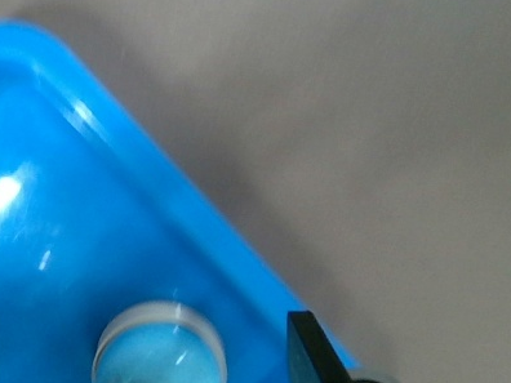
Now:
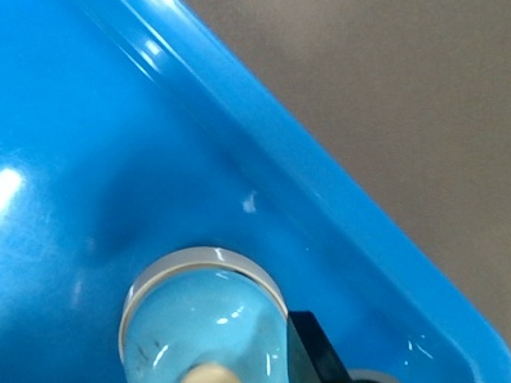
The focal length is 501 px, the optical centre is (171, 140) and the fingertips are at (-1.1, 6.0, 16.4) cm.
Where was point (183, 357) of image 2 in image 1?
out of view
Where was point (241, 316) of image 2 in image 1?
[183, 363]
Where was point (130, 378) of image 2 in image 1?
out of view
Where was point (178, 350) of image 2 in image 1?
out of view
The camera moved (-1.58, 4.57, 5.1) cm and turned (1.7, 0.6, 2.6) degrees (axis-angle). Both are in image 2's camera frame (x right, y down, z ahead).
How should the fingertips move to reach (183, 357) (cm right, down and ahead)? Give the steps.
Same point in image 1: out of view, so can't triangulate
Depth by eye ≈ 16.2 cm
Right of the camera = (x - centre x) × depth / focal length = (183 - 171) × 16.2 / 501 = 0.4 cm
Down from the camera = (y - centre y) × depth / focal length = (357 - 140) × 16.2 / 501 = 7.0 cm
From the fingertips = (right, down, depth) - fingertips = (0.4, 7.0, 16.2) - (-1.1, 6.0, 16.4) = (1.5, 1.0, -0.2) cm
If I closed now, would that point be between the fingertips? maybe
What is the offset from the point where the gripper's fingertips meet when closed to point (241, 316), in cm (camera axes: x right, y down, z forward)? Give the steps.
Same point in image 1: (183, 363)
Lens distortion: small
Without the rotation = (183, 363) rotated by (-1.7, -0.6, -2.6) degrees = (188, 380)
Parallax in y = 380 - 316 = 64 px
Pixels from centre = 380 - 140 = 240 px
Depth = (focal length × move down - pixels from centre × move ahead) / parallax = (501 × 4.57 - 240 × 5.1) / 64 = (2289.57 - 1224) / 64 = 1065.57 / 64 = 16.6 cm
Right of the camera = (x - centre x) × depth / focal length = (241 - 171) × 16.6 / 501 = 2.3 cm
Down from the camera = (y - centre y) × depth / focal length = (316 - 140) × 16.6 / 501 = 5.8 cm
From the fingertips = (right, down, depth) - fingertips = (2.3, 5.8, 16.6) - (-1.1, 6.0, 16.4) = (3.4, -0.2, 0.2) cm
If I closed now, would that point be between the fingertips? maybe
